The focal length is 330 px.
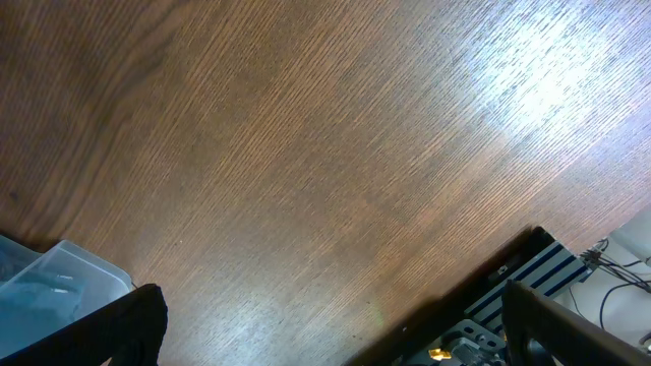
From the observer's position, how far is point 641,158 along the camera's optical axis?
0.264 metres

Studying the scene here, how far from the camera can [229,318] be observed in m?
0.323

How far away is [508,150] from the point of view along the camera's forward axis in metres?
0.255

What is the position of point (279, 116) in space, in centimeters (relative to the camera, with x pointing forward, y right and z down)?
(23.4, -3.1, -4.6)

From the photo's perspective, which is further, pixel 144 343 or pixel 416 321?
pixel 416 321

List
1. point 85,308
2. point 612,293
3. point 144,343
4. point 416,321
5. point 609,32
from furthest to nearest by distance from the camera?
point 612,293 > point 416,321 > point 85,308 > point 609,32 > point 144,343

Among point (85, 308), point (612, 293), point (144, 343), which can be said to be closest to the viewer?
point (144, 343)

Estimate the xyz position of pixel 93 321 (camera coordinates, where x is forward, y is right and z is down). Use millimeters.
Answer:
(70, -49, 30)

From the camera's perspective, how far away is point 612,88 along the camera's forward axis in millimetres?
237

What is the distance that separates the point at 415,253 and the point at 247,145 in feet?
0.573

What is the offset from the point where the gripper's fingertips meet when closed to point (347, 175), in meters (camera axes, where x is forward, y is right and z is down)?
(0.163, 0.019, -0.040)

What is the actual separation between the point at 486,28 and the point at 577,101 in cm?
9.3

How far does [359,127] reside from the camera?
0.241 m

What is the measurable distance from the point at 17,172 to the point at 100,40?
0.126m

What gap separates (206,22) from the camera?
20.5 cm

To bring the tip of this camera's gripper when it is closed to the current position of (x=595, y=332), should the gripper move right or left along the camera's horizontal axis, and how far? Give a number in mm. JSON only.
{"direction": "right", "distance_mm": 55}

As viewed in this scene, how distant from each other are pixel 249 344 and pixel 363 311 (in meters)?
0.124

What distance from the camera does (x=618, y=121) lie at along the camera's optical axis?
249 millimetres

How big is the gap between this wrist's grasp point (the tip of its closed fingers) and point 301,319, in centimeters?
25.7

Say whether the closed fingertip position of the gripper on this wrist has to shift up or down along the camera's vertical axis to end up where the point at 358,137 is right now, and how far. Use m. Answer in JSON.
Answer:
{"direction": "up", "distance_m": 0.067}

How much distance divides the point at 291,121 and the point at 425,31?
0.107 metres

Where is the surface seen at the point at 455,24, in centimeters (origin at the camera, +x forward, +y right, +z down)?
(21.2, 8.6, -10.2)

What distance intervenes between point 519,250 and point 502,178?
79 mm

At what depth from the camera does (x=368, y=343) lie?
35.0cm

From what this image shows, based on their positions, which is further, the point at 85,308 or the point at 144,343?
the point at 85,308

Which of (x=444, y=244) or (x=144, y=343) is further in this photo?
(x=444, y=244)

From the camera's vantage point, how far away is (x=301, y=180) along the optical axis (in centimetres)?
25.8
